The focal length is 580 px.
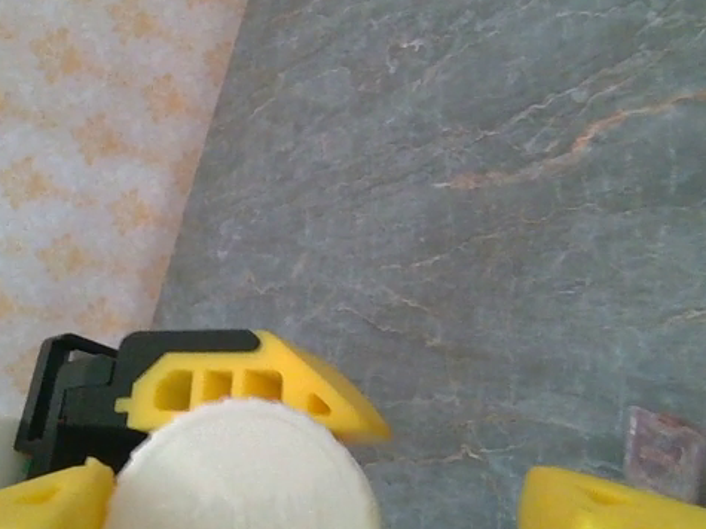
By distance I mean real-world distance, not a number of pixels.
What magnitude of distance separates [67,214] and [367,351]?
43.7 cm

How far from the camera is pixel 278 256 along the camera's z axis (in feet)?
1.650

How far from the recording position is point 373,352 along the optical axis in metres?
0.397

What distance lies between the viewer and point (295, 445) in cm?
9.1

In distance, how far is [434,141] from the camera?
0.397 meters

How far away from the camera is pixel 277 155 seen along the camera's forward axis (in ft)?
1.762

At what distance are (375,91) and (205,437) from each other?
1.302 ft

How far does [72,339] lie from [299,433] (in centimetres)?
11.0

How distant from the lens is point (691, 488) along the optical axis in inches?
9.25

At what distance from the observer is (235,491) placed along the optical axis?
0.088m

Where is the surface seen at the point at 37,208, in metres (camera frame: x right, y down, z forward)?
(-0.353, -0.062, 0.630)

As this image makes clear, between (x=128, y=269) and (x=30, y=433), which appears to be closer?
(x=30, y=433)

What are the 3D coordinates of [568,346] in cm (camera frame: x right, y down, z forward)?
(10.9, 4.2, 30.1)

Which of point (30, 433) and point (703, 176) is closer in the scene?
point (30, 433)

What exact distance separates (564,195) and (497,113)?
7.5cm

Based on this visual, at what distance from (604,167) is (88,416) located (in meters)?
0.271

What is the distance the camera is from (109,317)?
709mm

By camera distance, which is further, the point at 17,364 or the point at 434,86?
the point at 17,364

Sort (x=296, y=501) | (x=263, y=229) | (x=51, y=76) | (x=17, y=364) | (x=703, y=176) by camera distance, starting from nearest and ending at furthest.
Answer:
(x=296, y=501) < (x=703, y=176) < (x=263, y=229) < (x=51, y=76) < (x=17, y=364)

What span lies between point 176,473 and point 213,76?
27.75 inches

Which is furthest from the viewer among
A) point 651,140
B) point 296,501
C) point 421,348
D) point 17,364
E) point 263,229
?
point 17,364

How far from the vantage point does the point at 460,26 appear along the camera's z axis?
40.1 cm

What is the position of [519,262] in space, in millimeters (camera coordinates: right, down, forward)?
(93, -1, 331)
